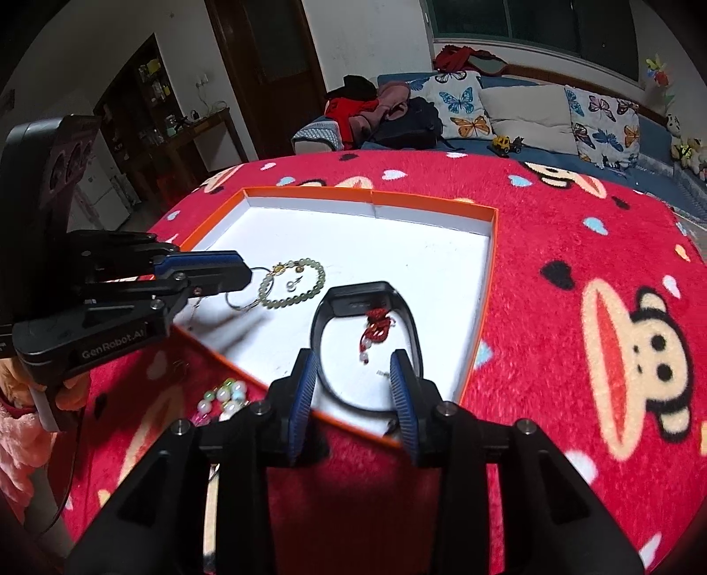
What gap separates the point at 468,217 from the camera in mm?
212

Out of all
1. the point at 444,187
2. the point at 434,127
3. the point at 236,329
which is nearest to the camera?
the point at 236,329

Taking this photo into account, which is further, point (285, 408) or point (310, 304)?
point (310, 304)

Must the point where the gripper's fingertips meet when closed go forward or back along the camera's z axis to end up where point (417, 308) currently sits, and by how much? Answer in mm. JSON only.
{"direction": "forward", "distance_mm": 54}

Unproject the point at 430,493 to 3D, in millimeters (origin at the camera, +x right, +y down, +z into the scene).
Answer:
(39, 107, 107)

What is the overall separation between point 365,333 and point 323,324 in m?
0.029

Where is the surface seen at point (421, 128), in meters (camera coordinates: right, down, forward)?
(0.324, -0.778, 1.124)

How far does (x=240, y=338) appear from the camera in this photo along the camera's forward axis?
0.194 m

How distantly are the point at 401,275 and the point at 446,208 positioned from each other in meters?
0.074

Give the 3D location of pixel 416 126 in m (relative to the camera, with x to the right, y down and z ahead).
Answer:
(0.306, -0.795, 1.137)

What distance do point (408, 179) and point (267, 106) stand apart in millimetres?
2372

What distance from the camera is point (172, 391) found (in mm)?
171

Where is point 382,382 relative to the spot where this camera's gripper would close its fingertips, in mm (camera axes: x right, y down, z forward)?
(16, 19, 24)

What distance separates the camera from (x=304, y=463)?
129mm

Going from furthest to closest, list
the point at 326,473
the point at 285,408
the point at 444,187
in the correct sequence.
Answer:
the point at 444,187, the point at 326,473, the point at 285,408

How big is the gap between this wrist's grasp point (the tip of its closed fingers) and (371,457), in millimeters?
57

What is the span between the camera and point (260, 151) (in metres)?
2.234

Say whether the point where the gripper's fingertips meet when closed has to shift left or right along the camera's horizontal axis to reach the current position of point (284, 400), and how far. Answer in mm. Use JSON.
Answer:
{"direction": "left", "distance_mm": 25}

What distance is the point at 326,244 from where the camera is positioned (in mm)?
247

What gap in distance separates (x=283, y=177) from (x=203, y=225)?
0.553 feet

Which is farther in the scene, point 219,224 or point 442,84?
point 442,84

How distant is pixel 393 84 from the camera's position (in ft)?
4.015

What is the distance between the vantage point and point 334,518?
0.346ft

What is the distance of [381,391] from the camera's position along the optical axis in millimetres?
149

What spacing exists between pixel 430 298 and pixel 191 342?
0.656 feet

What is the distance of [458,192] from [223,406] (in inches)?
11.66

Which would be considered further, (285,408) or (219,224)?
(219,224)
